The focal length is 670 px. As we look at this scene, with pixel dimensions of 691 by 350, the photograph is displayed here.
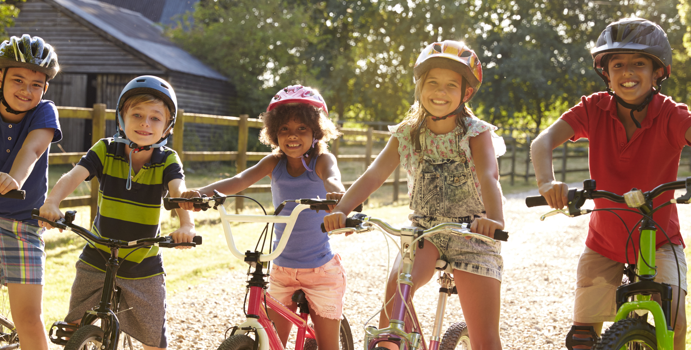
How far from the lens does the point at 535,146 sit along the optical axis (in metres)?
3.04

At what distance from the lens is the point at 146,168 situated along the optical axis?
318 cm

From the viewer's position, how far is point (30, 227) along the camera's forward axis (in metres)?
3.27

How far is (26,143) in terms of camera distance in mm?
3238

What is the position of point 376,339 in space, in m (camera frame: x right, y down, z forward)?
(0.12, 0.62, 2.54)

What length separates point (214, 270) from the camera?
24.7 feet

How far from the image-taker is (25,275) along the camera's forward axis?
314 cm

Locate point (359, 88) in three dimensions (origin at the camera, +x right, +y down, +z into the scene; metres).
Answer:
(0.68, -4.42, 34.24)

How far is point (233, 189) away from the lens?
333cm

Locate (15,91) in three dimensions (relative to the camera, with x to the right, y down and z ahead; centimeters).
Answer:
(-165, -42, 329)

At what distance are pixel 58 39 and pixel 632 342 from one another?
946 inches

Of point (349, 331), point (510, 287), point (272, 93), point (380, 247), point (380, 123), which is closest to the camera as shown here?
point (349, 331)

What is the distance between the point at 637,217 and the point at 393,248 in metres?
6.07

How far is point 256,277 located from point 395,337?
24.6 inches

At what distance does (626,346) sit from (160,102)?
2270 millimetres

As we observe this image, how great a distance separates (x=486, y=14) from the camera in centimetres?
3707

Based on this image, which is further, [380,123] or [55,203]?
[380,123]

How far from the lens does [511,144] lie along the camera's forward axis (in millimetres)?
27235

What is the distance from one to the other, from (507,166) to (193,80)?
14257mm

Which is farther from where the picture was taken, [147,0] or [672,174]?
[147,0]

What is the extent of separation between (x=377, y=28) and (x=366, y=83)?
3761mm

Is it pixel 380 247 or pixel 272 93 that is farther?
pixel 272 93

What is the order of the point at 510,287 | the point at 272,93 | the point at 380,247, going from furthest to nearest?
the point at 272,93, the point at 380,247, the point at 510,287
